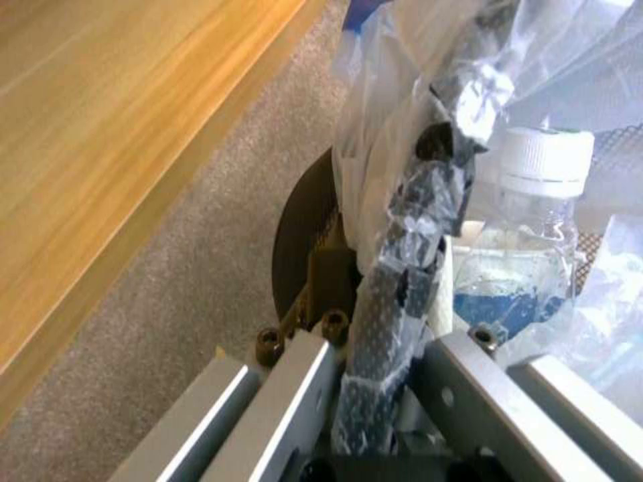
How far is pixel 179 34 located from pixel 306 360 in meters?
0.377

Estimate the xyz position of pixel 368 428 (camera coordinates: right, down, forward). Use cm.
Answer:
(1.1, 3.1, 7.2)

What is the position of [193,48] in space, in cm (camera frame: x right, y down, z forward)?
(-13.8, -16.1, 36.1)

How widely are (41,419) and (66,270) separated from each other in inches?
5.27

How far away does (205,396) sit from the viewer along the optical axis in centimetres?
6.5

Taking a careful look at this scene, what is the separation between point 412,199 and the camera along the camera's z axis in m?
0.074

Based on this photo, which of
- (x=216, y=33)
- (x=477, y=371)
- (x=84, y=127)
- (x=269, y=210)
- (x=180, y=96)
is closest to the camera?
(x=477, y=371)

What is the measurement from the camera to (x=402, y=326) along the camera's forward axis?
72 mm

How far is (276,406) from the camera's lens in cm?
6.3

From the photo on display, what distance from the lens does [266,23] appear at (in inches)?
16.29

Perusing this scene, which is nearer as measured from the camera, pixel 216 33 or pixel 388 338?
pixel 388 338

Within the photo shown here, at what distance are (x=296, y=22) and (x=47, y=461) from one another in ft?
1.550

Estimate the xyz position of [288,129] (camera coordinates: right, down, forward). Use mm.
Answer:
(-46, -128, 499)

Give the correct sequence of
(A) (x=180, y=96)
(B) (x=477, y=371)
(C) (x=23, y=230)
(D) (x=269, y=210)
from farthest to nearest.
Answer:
(D) (x=269, y=210)
(A) (x=180, y=96)
(C) (x=23, y=230)
(B) (x=477, y=371)

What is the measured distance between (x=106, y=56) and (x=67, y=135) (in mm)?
76

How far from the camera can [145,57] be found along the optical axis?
1.105ft

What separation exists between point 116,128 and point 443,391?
1.096 ft

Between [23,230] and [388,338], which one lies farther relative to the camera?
[23,230]

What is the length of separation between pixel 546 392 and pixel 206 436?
2.67 inches

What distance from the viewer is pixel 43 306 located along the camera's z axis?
25.2 centimetres

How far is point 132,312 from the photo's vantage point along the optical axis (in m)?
0.359

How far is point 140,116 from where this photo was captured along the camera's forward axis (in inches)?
12.47
